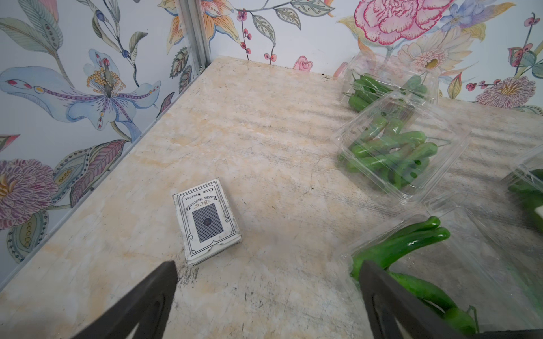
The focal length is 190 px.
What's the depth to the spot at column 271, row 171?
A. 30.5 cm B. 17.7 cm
A. 30.5 cm

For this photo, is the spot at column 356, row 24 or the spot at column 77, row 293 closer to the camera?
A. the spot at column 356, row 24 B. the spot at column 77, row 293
B. the spot at column 77, row 293

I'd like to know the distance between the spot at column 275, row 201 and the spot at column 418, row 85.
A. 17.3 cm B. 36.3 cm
B. 36.3 cm

